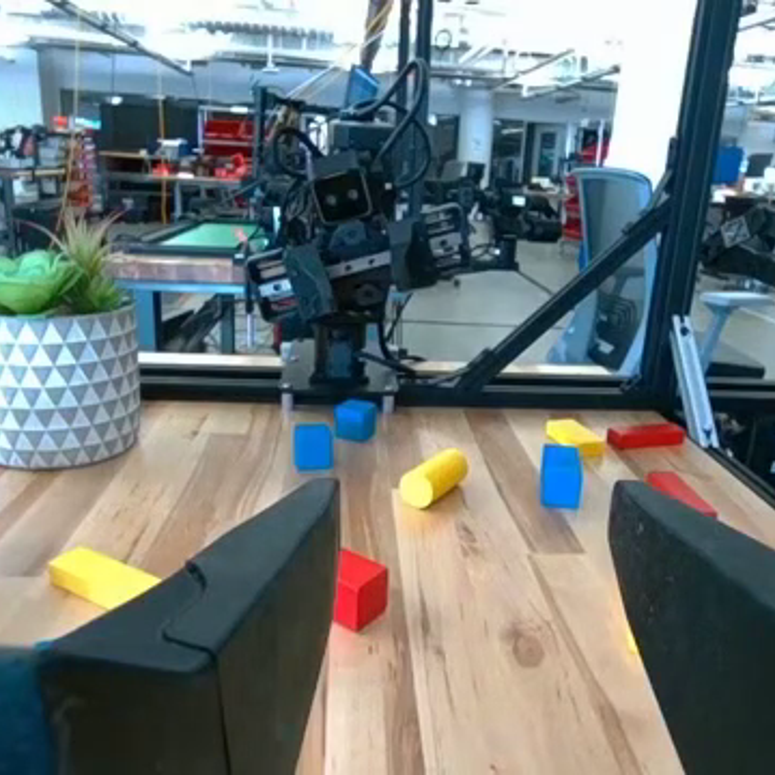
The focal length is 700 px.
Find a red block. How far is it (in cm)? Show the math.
Position in the image: (360, 593)
Endpoints: (357, 630), (365, 559)
Size in the image = sqrt((365 - 357)^2 + (630 - 559)^2) = 71 px
Physical size ≈ 3.9 cm
Distance = focal length * physical size / size in the image = 700 * 3.9 / 71 = 38.5 cm
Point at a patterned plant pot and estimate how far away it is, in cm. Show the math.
Position in the image: (48, 364)
Endpoints: (49, 319), (53, 468)
Size in the image = sqrt((53 - 49)^2 + (468 - 319)^2) = 149 px
Physical size ≈ 12.3 cm
Distance = focal length * physical size / size in the image = 700 * 12.3 / 149 = 57.8 cm
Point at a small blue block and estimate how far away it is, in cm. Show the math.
Position in the image: (560, 466)
Endpoints: (560, 446), (560, 506)
Size in the image = 506 - 446 = 60 px
Physical size ≈ 5.1 cm
Distance = focal length * physical size / size in the image = 700 * 5.1 / 60 = 59.5 cm
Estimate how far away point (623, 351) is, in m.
2.19
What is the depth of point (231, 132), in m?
4.43
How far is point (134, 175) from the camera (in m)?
4.45
